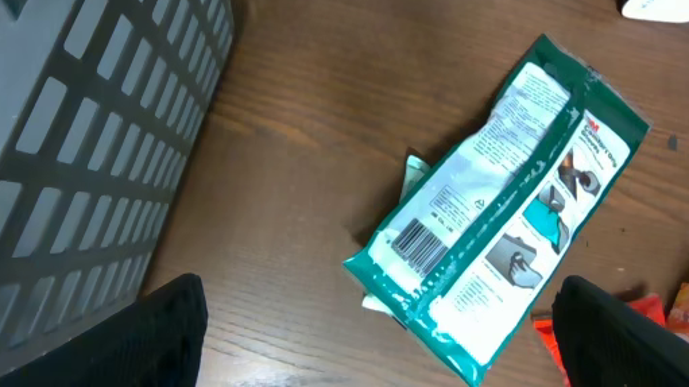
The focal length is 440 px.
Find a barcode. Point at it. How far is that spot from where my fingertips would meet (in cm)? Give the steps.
Where the fingertips would meet: at (372, 299), depth: about 9.5 cm
Barcode: at (420, 247), depth: about 33.8 cm
Forward = object depth - fingertip depth = 33.8 - 9.5 = 24.3 cm
Right of the fingertips: about 3.4 cm
Down from the fingertips: about 4.5 cm
Distance = sqrt(forward^2 + right^2 + down^2) = sqrt(24.3^2 + 3.4^2 + 4.5^2) = 24.9 cm
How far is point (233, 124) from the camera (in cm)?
38.6
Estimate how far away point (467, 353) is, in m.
0.333
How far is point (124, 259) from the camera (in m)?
0.262
